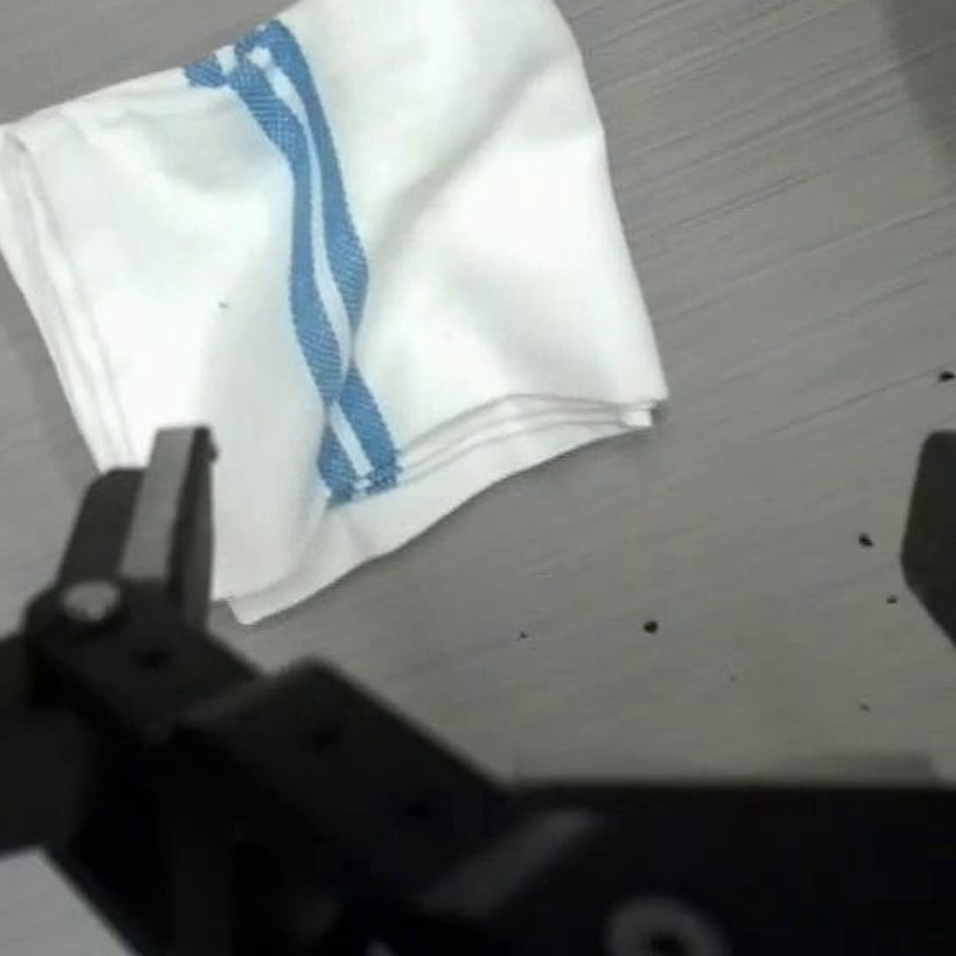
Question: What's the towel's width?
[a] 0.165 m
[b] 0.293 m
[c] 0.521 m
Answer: a

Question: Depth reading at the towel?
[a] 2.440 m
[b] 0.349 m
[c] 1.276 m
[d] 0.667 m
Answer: b

